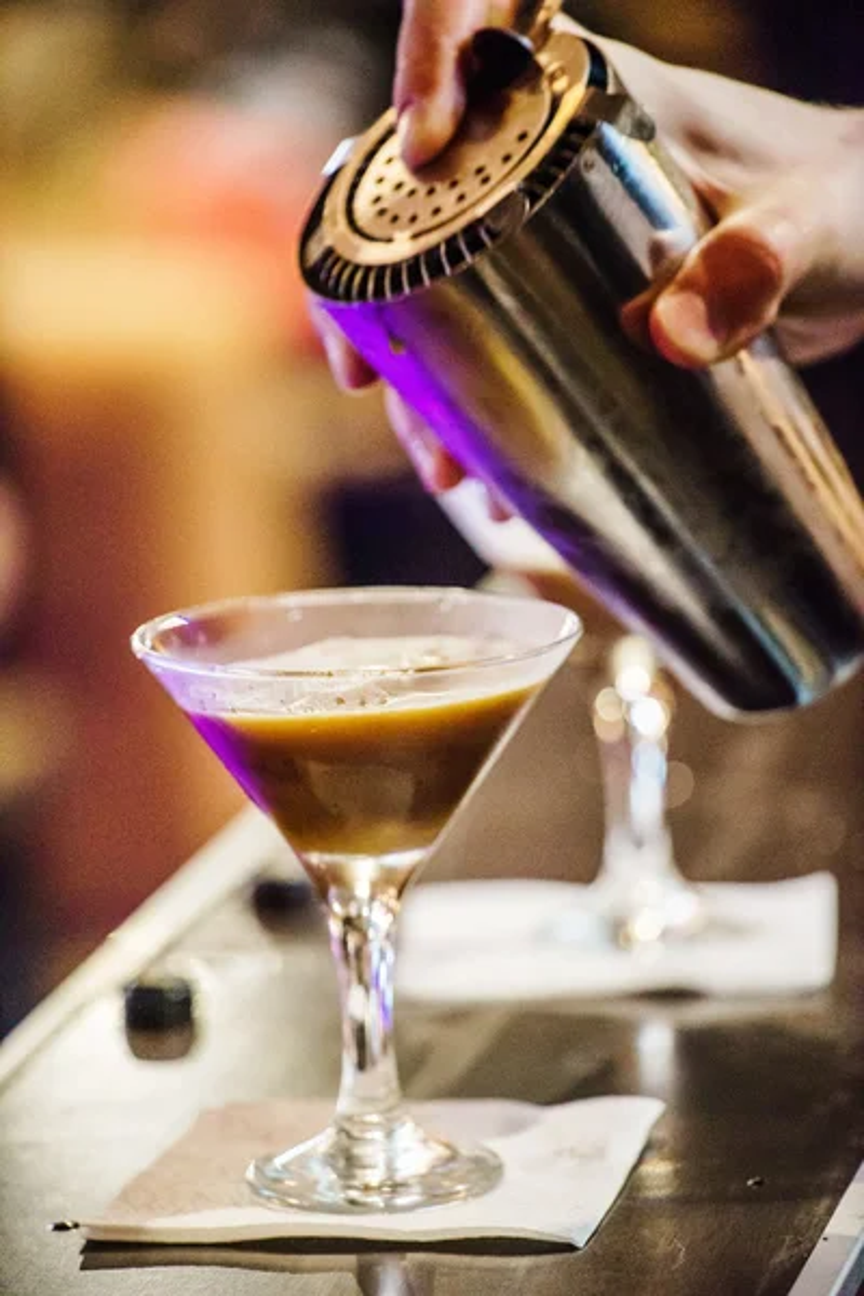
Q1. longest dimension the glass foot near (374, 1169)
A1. About 60mm.

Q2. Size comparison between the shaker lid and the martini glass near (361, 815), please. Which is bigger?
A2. The martini glass.

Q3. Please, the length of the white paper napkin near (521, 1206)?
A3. About 132mm.

